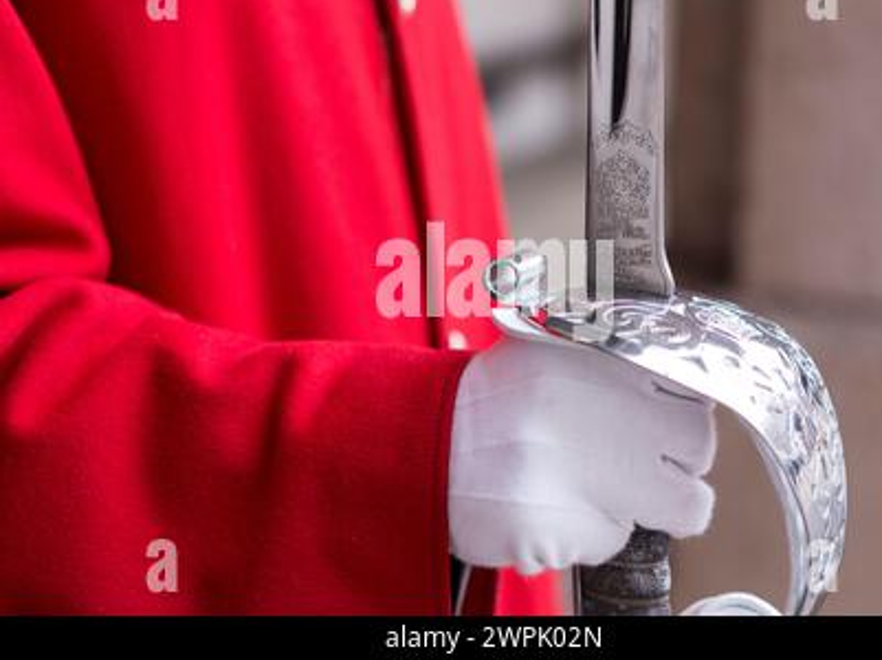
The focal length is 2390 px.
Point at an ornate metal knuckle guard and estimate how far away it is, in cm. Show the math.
Position in the image: (720, 377)
Edge pixels: (522, 254), (843, 496)
Span in the image = sqrt((843 - 522)**2 + (496 - 254)**2) = 402 px
True span ~ 15.4 cm
Distance = focal length * true span / span in the image = 2390 * 15.4 / 402 = 91.6 cm
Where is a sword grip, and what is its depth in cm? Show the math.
Position in the image: (627, 579)
Edge pixels: (575, 610), (667, 557)
Span in the image = sqrt((667 - 575)**2 + (610 - 557)**2) = 106 px
True span ~ 4.3 cm
Distance = focal length * true span / span in the image = 2390 * 4.3 / 106 = 97.0 cm
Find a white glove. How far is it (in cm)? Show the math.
Position in the image: (570, 458)
Edge pixels: (451, 465), (713, 452)
Span in the image = sqrt((713 - 451)**2 + (465 - 452)**2) = 262 px
True span ~ 10.3 cm
Distance = focal length * true span / span in the image = 2390 * 10.3 / 262 = 94.0 cm
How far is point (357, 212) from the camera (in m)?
1.116
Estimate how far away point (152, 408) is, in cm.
96.2
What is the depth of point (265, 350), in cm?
97.5
